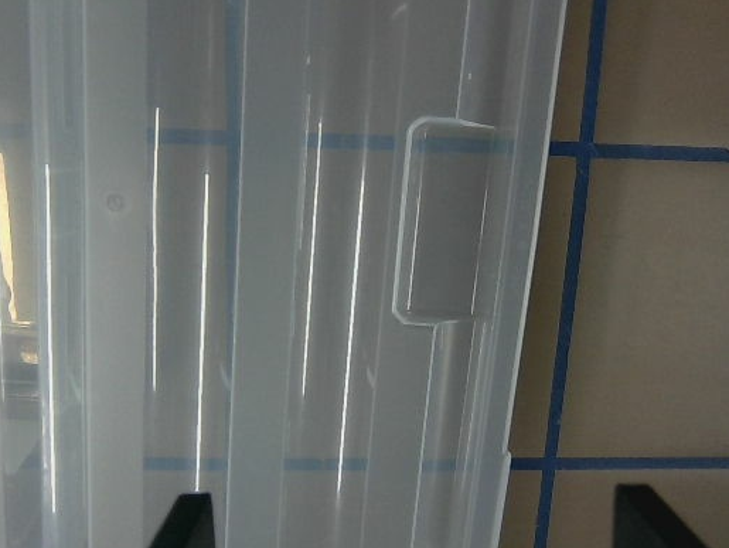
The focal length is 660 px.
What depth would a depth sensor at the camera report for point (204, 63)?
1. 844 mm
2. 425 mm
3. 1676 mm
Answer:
2
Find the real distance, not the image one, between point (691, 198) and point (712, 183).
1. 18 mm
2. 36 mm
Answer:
1
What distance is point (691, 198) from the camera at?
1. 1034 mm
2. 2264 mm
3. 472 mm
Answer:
3
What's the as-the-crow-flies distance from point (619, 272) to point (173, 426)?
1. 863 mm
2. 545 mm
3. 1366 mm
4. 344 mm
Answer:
4
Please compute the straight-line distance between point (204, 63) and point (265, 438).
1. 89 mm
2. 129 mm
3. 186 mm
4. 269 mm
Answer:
4
